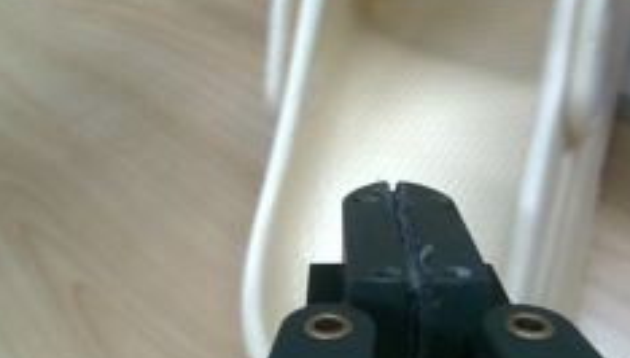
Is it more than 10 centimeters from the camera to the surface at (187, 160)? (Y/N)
Y.
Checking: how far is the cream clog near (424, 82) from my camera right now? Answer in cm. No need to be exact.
Around 22 centimeters.
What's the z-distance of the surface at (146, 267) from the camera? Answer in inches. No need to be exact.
Around 9 inches.
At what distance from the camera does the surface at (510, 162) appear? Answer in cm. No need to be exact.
Around 20 centimeters.
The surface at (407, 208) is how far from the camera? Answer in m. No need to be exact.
Around 0.10 meters.
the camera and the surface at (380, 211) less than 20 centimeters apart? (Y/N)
Y.
